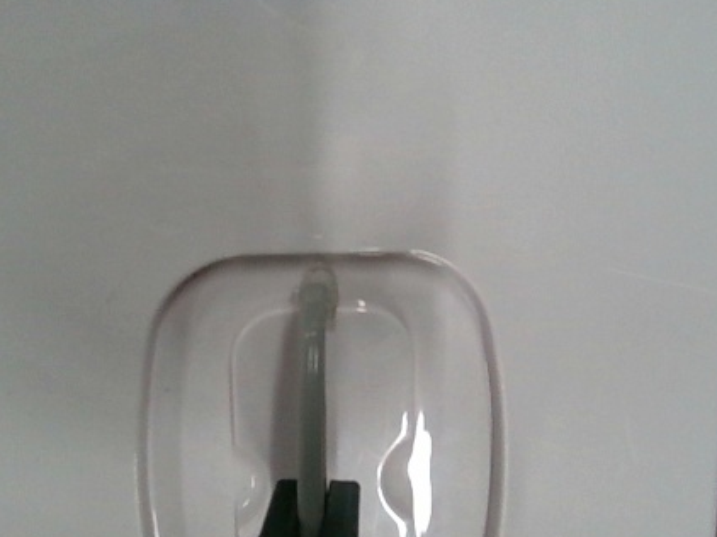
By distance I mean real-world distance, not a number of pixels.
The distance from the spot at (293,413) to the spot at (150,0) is 11.1 cm.
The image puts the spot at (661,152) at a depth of 17.8 cm.
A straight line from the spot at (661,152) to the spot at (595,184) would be 2.0 cm long.
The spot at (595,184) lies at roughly 17.8 cm from the camera.
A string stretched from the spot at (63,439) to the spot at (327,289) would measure 8.1 cm.
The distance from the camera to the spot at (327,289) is 17.0 cm.
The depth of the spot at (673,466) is 18.9 cm.
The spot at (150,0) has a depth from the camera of 16.4 cm.
